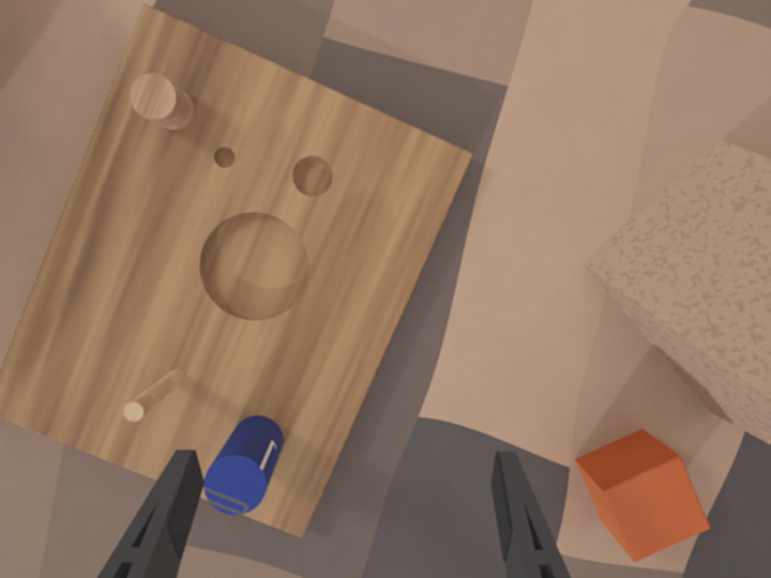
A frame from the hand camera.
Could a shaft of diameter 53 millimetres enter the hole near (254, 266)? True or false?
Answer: False
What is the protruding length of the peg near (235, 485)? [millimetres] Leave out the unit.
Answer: 36
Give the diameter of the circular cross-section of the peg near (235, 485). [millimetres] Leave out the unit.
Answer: 17
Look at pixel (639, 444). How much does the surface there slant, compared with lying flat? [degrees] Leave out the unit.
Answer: 90
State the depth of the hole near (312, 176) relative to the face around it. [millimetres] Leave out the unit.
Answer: 4
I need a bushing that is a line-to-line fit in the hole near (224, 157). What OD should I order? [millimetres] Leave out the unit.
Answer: 7
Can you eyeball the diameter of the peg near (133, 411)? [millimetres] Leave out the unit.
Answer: 5
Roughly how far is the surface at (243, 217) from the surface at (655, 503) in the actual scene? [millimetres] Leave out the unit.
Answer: 161
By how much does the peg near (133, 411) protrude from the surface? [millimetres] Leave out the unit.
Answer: 37
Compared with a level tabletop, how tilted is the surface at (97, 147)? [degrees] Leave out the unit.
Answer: 0
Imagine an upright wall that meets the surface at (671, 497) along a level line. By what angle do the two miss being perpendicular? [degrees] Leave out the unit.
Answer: 0
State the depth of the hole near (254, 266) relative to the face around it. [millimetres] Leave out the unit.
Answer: 5
